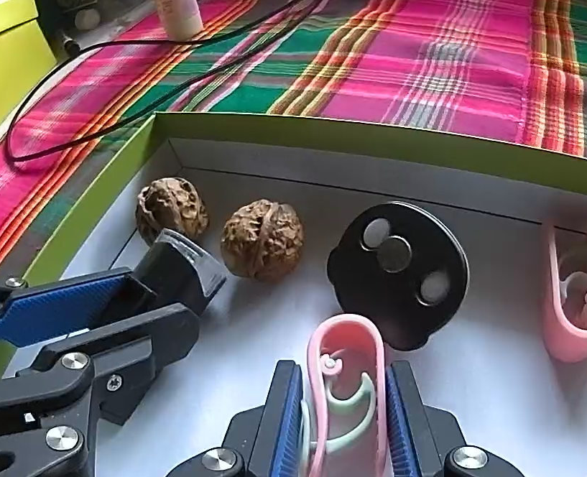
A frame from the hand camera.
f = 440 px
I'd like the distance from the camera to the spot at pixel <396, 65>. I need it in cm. 23.7 centimetres
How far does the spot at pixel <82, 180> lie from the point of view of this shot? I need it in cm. 24.0 centimetres
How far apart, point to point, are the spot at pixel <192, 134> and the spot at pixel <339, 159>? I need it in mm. 69 millimetres
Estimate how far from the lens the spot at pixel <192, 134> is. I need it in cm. 19.2 centimetres
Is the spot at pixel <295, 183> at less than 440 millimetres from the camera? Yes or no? yes
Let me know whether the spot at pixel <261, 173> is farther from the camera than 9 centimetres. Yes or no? yes
